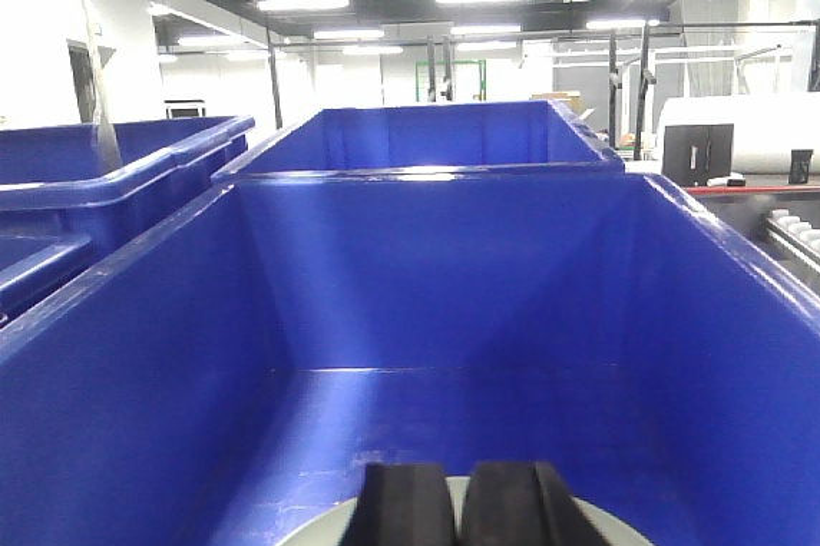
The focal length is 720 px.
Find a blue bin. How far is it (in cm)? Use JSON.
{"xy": [482, 136], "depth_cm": 98.2}
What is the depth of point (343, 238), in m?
0.576
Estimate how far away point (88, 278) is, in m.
0.353
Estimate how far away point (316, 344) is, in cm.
60.6
